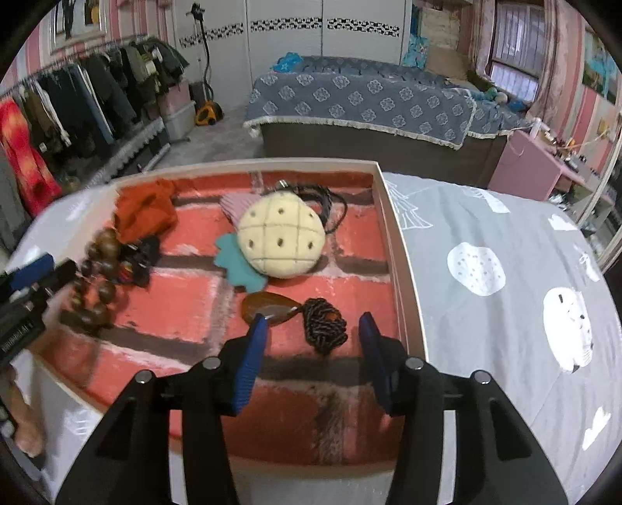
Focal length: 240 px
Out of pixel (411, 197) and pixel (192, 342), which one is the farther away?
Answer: Pixel (411, 197).
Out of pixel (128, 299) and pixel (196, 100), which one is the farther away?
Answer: Pixel (196, 100).
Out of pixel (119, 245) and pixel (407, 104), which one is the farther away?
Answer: Pixel (407, 104).
